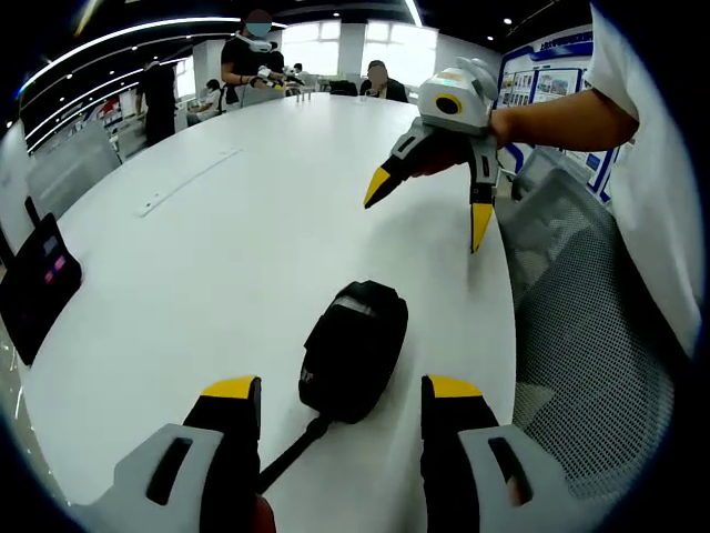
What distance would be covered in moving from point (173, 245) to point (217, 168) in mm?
257

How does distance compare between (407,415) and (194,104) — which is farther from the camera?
(194,104)

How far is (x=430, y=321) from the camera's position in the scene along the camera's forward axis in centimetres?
21.6

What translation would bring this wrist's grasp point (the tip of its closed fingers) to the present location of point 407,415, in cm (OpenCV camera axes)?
(4.3, 5.7, 4.0)

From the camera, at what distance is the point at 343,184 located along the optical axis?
0.382m

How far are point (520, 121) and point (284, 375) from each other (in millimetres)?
411

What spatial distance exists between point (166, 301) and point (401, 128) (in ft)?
2.891

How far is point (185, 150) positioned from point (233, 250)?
0.584 metres

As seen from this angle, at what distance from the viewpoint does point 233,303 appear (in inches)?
8.34

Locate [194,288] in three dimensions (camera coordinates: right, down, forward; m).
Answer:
(-0.169, 0.020, 0.218)

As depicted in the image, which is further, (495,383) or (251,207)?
(251,207)

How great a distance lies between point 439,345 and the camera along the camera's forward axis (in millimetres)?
199

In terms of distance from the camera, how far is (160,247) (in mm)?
254

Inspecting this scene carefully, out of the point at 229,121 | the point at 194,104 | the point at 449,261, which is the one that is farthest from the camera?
the point at 194,104

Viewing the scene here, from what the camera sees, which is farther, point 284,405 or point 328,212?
point 328,212

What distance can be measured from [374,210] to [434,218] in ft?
0.308

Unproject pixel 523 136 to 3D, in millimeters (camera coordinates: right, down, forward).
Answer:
(247, -189, 222)

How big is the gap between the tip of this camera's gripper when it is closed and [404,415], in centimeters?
8.0

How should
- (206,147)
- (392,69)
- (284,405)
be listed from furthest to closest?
1. (392,69)
2. (206,147)
3. (284,405)

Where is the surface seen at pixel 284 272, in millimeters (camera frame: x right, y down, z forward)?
(-68, 3, 243)

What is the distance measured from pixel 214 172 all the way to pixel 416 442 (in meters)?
0.546

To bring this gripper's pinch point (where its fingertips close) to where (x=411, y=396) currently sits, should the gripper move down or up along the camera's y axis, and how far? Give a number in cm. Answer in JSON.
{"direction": "down", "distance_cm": 4.5}

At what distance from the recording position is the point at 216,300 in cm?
21.2

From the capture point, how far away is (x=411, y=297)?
0.235 m

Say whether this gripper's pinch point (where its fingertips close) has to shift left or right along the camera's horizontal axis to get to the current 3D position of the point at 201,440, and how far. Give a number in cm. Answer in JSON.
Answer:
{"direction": "left", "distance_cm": 5.1}

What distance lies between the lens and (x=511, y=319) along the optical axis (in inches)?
8.69

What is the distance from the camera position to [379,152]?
20.30 inches
